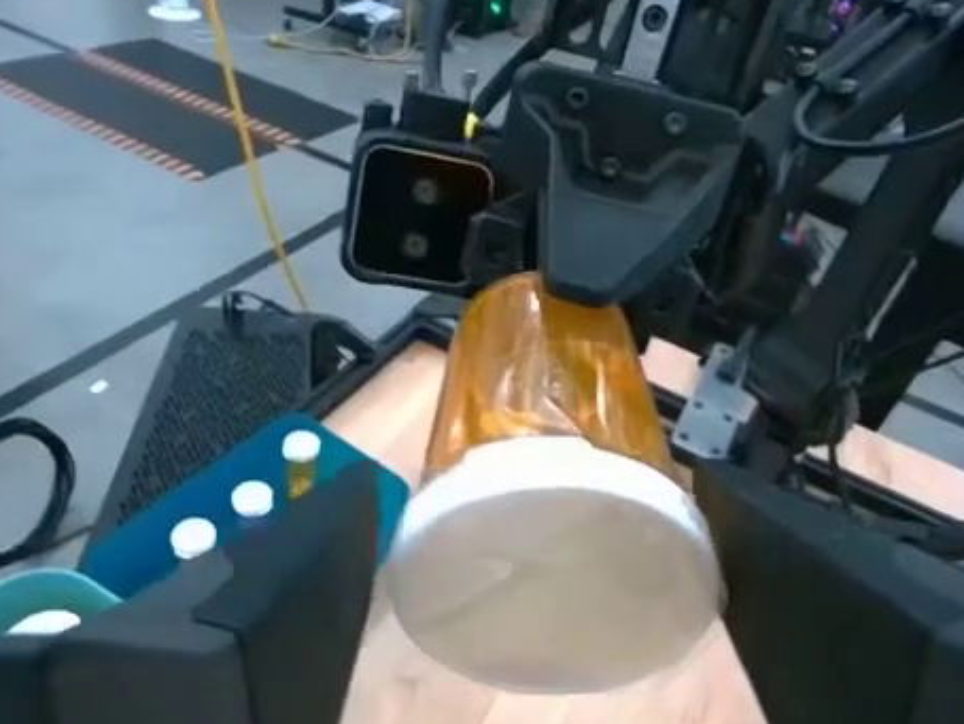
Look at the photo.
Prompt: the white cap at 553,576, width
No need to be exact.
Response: 0.05 m.

